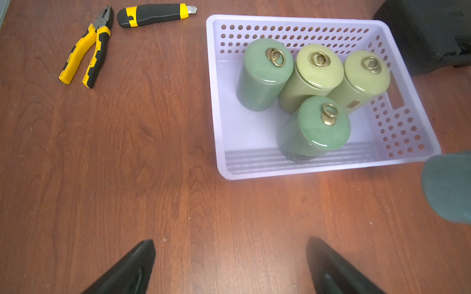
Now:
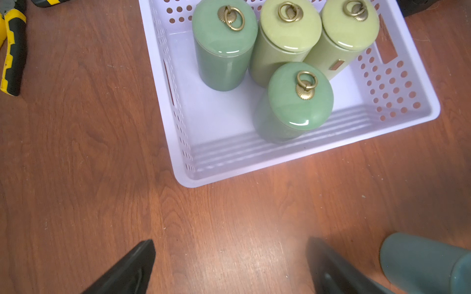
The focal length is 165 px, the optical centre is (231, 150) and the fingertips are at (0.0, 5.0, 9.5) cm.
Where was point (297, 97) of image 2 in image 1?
[321, 122]
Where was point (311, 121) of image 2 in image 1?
[330, 143]
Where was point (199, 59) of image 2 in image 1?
[240, 83]
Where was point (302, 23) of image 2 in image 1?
[329, 68]
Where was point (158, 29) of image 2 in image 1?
[215, 56]
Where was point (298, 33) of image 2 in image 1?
[325, 75]
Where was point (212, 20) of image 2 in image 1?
[261, 56]
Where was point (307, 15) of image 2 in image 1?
[333, 63]
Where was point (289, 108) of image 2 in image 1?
[314, 131]
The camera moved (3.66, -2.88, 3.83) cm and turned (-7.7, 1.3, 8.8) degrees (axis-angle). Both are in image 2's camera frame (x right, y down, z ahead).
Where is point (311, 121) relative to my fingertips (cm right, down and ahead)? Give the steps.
Match in image 1: (330, 143)
Lens distortion: small, but non-square pixels can throw off triangulation
Estimated depth: about 18.2 cm
Right of the camera: about 8.8 cm
Down from the camera: about -3.0 cm
From the fingertips = (right, down, depth) - fingertips = (8.8, -3.0, 18.2) - (0.0, 5.0, 9.5) = (8.8, -8.0, 8.7) cm
Would the fingertips close on that exact spot? no
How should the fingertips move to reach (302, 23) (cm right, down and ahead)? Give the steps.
Match in image 1: (329, 68)
Lens distortion: small, but non-square pixels can throw off triangulation
Estimated depth: about 19.8 cm
Right of the camera: about 8.5 cm
Down from the camera: about -14.4 cm
From the fingertips = (right, down, depth) - fingertips = (8.5, -14.4, 19.8) - (0.0, 5.0, 9.5) = (8.5, -19.4, 10.3) cm
Would the fingertips close on that exact spot? no
